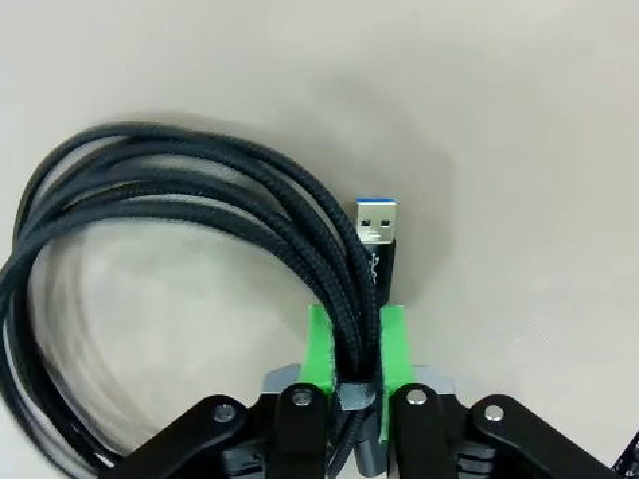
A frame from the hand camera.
Measured from the camera, the spot at pixel (577, 254) is 14.6cm away.
Measured from the camera, the spot at pixel (431, 256) is 15.0cm away.
The range from the camera to the spot at pixel (133, 24) is 13.1cm.
The spot at pixel (580, 116) has a depth from the camera of 13.0cm.
The estimated depth of the spot at pixel (596, 366) from the camera is 16.0cm.
Between the spot at pixel (494, 108) and the spot at pixel (631, 404), the one that comes first in depth is the spot at pixel (494, 108).
